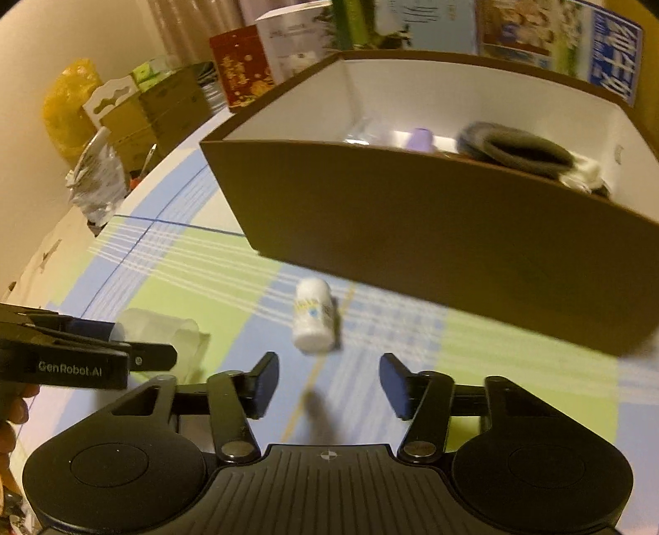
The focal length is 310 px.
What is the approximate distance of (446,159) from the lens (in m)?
0.127

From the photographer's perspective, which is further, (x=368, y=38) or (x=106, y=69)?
(x=106, y=69)

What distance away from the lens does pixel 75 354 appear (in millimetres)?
99

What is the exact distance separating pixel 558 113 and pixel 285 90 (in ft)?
0.978

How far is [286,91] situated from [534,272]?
260 mm

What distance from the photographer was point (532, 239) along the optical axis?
13.3 centimetres

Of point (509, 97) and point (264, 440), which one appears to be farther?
point (509, 97)

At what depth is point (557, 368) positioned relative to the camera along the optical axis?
164mm

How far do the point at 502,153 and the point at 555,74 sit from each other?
0.161 meters

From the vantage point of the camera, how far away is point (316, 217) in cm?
20.4

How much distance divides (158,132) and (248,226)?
103.3 cm

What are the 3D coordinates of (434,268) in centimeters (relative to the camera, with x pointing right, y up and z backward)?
(6.6, 0.0, -18.9)

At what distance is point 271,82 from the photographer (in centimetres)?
50.5

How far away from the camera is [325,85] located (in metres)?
0.317

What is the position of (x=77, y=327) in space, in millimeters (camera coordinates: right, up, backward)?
(-198, -43, -182)

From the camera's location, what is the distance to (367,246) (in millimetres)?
202

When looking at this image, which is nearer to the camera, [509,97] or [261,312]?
[261,312]

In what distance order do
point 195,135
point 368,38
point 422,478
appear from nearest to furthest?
1. point 422,478
2. point 368,38
3. point 195,135

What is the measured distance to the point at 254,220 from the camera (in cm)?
24.2

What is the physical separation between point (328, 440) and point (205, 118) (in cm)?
144.4

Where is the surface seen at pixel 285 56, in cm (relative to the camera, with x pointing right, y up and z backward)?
(-7.4, 36.0, -43.5)

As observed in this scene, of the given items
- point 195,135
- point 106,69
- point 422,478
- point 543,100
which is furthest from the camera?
point 106,69

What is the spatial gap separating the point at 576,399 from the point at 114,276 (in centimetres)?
47.0
